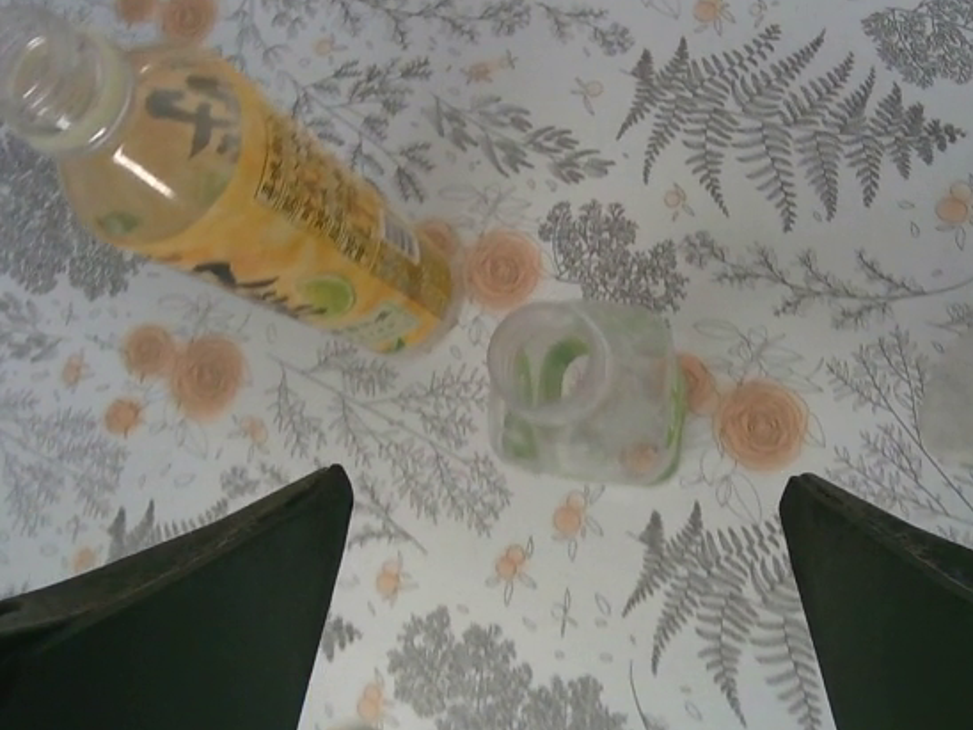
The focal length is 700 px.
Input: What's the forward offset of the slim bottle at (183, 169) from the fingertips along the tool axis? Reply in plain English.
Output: The axial distance from the jaws to the slim bottle at (183, 169) is 8.2 cm.
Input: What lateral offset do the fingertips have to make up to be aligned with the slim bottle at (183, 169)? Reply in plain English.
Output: The off-center distance of the slim bottle at (183, 169) from the gripper centerline is 10.1 cm to the left.
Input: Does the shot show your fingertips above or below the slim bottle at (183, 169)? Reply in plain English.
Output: In the shot, the fingertips are below the slim bottle at (183, 169).
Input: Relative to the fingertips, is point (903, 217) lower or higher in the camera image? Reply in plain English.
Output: In the camera image, point (903, 217) appears higher than the fingertips.
